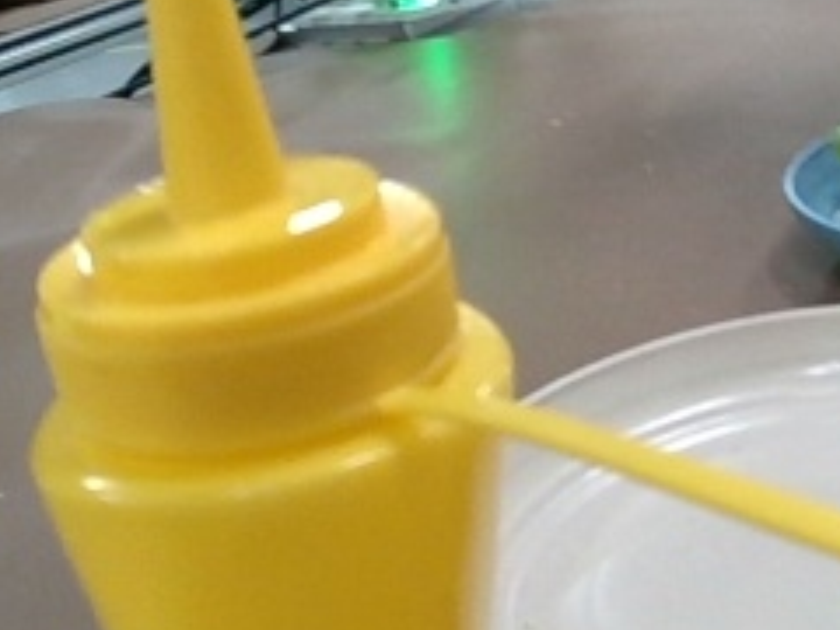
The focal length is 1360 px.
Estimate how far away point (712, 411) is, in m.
0.376
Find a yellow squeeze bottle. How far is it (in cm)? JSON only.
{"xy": [271, 533], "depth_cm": 11.0}
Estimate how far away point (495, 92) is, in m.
0.846
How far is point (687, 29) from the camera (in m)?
0.923
